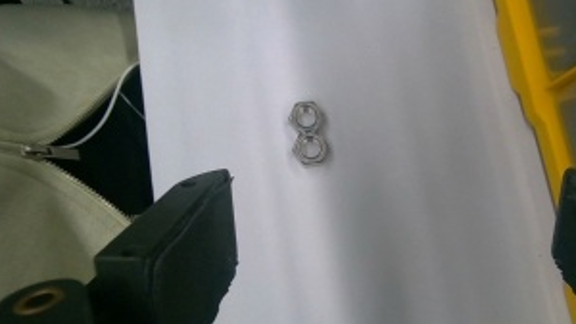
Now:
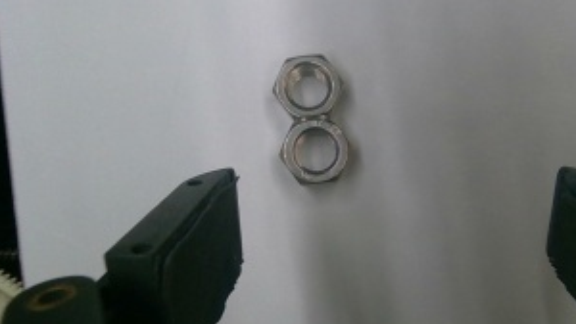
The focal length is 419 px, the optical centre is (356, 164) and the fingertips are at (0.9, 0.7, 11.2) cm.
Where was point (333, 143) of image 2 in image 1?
[318, 144]
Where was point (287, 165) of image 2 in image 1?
[295, 154]
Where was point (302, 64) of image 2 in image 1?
[304, 105]
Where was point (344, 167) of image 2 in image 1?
[325, 156]
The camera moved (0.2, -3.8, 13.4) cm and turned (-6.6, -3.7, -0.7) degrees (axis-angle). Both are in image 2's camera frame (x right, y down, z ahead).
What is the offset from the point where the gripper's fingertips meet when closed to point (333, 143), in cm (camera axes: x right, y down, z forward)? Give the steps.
Same point in image 1: (318, 144)
Lens distortion: small
Corrected for the turn = (318, 144) rotated by (6.6, 3.7, 0.7) degrees = (345, 95)
Disparity in y = 95 − 143 = -48 px
Pixels from centre = 95 − 164 = -69 px
Depth = (focal length × move down − pixels from centre × move ahead) ÷ disparity = (419 × (-3.8) − (-69) × 13.4) ÷ (-48) = (-1592.2 − (-924.6)) ÷ (-48) = -667.6 ÷ (-48) = 13.9 cm
Right of the camera = (x − centre x) × depth ÷ focal length = (333 − 356) × 13.9 ÷ 419 = -0.8 cm
Down from the camera = (y − centre y) × depth ÷ focal length = (143 − 164) × 13.9 ÷ 419 = -0.7 cm
From the fingertips = (right, down, depth) − fingertips = (-0.8, -0.7, 13.9) − (0.9, 0.7, 11.2) = (-1.7, -1.4, 2.7) cm
Between the fingers? no
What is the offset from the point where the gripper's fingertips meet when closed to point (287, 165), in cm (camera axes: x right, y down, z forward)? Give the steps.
Same point in image 1: (295, 154)
Lens distortion: small
Corrected for the turn = (295, 154) rotated by (6.6, 3.7, 0.7) degrees = (322, 105)
Disparity in y = 105 − 165 = -60 px
Pixels from centre = 105 − 164 = -59 px
Depth = (focal length × move down − pixels from centre × move ahead) ÷ disparity = (419 × (-3.8) − (-59) × 13.4) ÷ (-60) = (-1592.2 − (-790.6)) ÷ (-60) = -801.6 ÷ (-60) = 13.4 cm
Right of the camera = (x − centre x) × depth ÷ focal length = (287 − 356) × 13.4 ÷ 419 = -2.2 cm
Down from the camera = (y − centre y) × depth ÷ focal length = (165 − 164) × 13.4 ÷ 419 = 0.0 cm
From the fingertips = (right, down, depth) − fingertips = (-2.2, 0.0, 13.4) − (0.9, 0.7, 11.2) = (-3.1, -0.7, 2.2) cm
Between the fingers? no
